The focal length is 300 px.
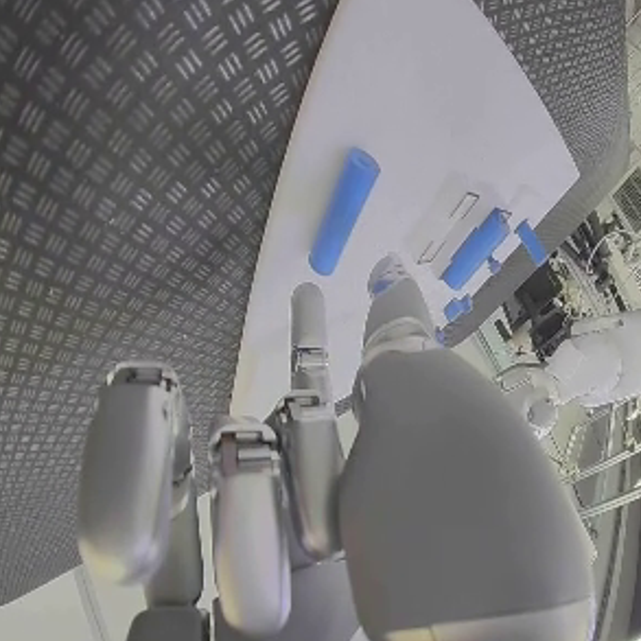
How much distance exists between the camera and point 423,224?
18.4 centimetres

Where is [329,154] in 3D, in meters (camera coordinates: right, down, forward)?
(0.002, -0.054, 0.115)

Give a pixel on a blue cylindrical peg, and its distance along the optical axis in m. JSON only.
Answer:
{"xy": [346, 208], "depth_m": 0.126}

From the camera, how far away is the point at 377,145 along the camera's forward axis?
0.122m

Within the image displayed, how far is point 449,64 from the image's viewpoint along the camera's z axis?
0.102m

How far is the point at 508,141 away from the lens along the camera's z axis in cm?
15.7

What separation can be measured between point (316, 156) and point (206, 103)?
1.83 inches

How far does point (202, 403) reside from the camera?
208mm

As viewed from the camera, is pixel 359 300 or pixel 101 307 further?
pixel 359 300

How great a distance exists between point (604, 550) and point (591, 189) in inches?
93.26

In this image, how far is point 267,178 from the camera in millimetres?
113

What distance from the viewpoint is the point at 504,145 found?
159 mm

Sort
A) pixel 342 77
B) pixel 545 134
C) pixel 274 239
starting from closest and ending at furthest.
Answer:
1. pixel 342 77
2. pixel 274 239
3. pixel 545 134

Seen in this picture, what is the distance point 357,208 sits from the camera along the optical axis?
126 millimetres

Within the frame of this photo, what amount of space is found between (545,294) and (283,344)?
1807 millimetres

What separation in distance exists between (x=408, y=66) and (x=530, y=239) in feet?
0.794

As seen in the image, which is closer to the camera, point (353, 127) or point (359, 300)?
point (353, 127)

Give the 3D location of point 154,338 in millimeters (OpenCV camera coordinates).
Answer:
(-82, 4, 136)
